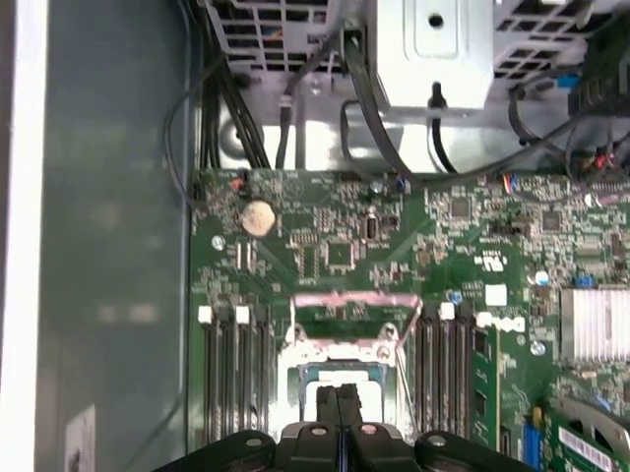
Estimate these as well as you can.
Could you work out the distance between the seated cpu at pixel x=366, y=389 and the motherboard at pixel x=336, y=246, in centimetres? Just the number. 8.5
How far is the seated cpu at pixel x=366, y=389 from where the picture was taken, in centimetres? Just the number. 22.5
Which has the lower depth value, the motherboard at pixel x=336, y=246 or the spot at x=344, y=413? spot at x=344, y=413
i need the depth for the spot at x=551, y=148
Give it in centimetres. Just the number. 23.9
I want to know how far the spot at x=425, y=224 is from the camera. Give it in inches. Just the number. 9.4
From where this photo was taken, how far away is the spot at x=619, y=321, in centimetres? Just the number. 23.4
